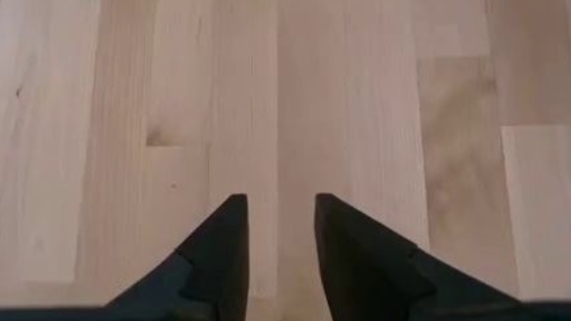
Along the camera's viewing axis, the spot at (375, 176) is 277 millimeters out.
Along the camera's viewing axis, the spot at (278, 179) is 284 millimeters out.
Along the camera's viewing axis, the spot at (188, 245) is 74 millimeters out.
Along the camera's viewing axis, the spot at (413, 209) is 271 millimeters out.
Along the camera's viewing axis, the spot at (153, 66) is 311 millimeters out.
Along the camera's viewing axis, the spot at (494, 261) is 260 millimeters out.
